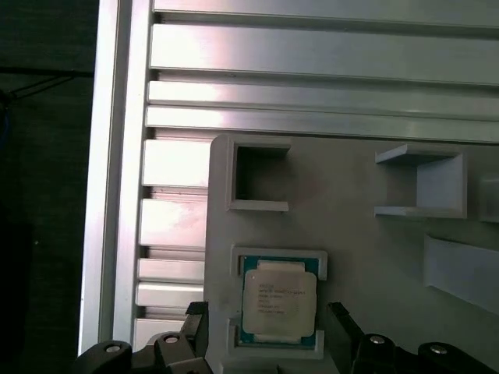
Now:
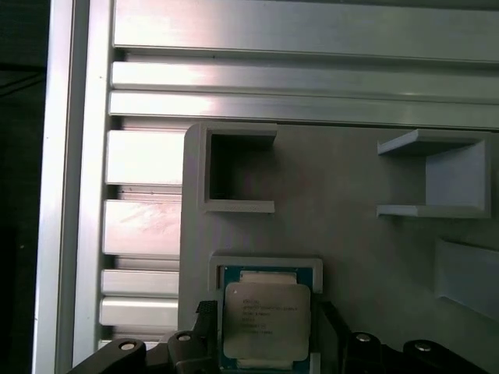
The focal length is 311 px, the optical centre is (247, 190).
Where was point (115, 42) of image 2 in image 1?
[151, 64]
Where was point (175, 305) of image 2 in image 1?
[201, 289]
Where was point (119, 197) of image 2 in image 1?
[152, 197]
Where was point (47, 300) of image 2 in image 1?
[92, 283]
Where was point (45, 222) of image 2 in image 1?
[91, 217]
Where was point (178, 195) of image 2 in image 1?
[204, 195]
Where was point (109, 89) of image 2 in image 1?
[146, 105]
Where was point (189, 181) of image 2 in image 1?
[215, 184]
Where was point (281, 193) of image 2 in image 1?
[293, 195]
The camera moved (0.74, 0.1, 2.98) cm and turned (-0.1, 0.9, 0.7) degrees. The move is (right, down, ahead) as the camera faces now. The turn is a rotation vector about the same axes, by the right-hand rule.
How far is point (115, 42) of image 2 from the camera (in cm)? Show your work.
In image 1: (151, 64)
Lens distortion: small
Corrected for the turn = (151, 64) rotated by (0.1, -0.9, -0.7) degrees = (144, 64)
Shift in x = 144 - 115 = 29 px
Pixels from centre = 144 - 247 = -103 px
Depth = (focal length * move right - pixels from centre * move ahead) / shift = (311 * 0.74 - (-103) * 2.98) / 29 = (230.14 - (-306.94)) / 29 = 537.08 / 29 = 18.5 cm
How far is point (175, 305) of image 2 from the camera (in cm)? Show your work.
In image 1: (201, 289)
Lens distortion: small
Corrected for the turn = (201, 289) rotated by (0.1, -0.9, -0.7) degrees = (197, 289)
Shift in x = 197 - 175 = 22 px
Pixels from centre = 197 - 247 = -50 px
Depth = (focal length * move right - pixels from centre * move ahead) / shift = (311 * 0.74 - (-50) * 2.98) / 22 = (230.14 - (-149)) / 22 = 379.14 / 22 = 17.2 cm
